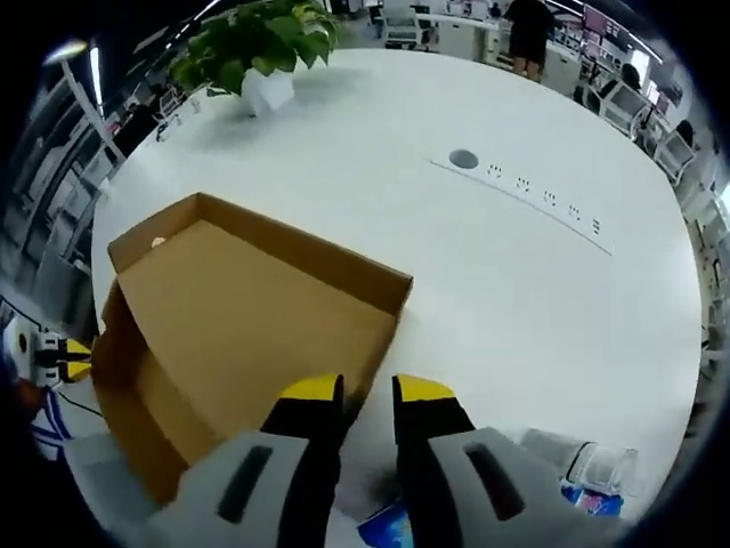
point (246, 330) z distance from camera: 0.17 metres
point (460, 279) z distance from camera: 0.21 metres
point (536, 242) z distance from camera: 0.21 metres
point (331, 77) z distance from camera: 0.49 metres
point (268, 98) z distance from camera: 0.40 metres
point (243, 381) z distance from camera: 0.14 metres
